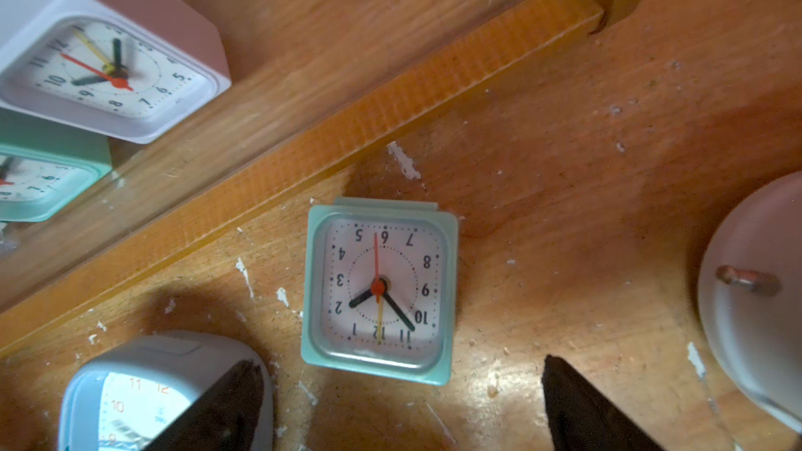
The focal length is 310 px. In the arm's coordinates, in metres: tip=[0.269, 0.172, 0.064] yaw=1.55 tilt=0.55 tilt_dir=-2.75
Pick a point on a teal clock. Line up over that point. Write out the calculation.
Teal clock: at (382, 248)
Where the gripper would land: (416, 345)
Gap right in the picture ≈ -0.015 m
Gap up in the picture ≈ 0.034 m
Picture right, in the arm's axes = (cos(yaw), sin(yaw)) = (cos(1.55), sin(1.55)) = (0.021, 1.000)
Picture up, in the arm's axes = (-sin(yaw), cos(yaw)) = (-1.000, 0.021)
Move = gap right * picture right + gap up * picture up = -0.015 * (0.021, 1.000) + 0.034 * (-1.000, 0.021) = (-0.034, -0.014) m
Goal = tip + move = (0.269, 0.172) + (-0.034, -0.014) = (0.235, 0.158) m
Distance to move = sqrt((-0.034)^2 + (-0.014)^2) = 0.037 m
Lined up already (within 0.02 m)? 0.037 >= 0.02, so no
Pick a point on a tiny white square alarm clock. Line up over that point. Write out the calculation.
Tiny white square alarm clock: at (89, 51)
Where the gripper would land: (416, 345)
Gap right in the picture ≈ -0.110 m
Gap up in the picture ≈ 0.098 m
Picture right, in the arm's axes = (cos(yaw), sin(yaw)) = (cos(1.55), sin(1.55)) = (0.021, 1.000)
Picture up, in the arm's axes = (-sin(yaw), cos(yaw)) = (-1.000, 0.021)
Move = gap right * picture right + gap up * picture up = -0.110 * (0.021, 1.000) + 0.098 * (-1.000, 0.021) = (-0.100, -0.108) m
Goal = tip + move = (0.269, 0.172) + (-0.100, -0.108) = (0.169, 0.064) m
Distance to move = sqrt((-0.100)^2 + (-0.108)^2) = 0.147 m
Lined up already (within 0.02 m)? 0.147 >= 0.02, so no
